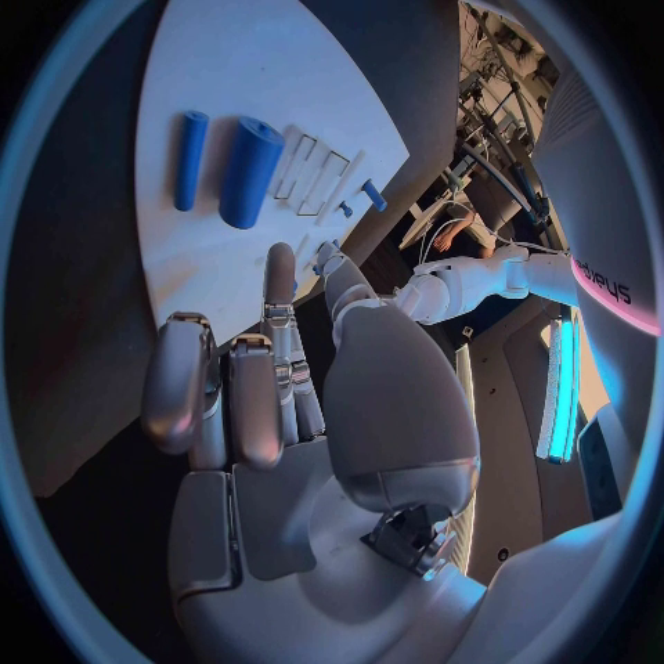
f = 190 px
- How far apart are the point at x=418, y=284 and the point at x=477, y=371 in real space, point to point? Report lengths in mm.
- 2546 mm
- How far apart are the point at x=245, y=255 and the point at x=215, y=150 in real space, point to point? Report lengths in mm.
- 114 mm
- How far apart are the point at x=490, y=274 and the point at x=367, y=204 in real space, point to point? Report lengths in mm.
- 346 mm
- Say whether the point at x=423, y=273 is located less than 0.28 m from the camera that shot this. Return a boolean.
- false
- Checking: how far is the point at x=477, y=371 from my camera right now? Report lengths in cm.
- 201.2 cm
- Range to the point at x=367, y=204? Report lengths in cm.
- 32.8 cm
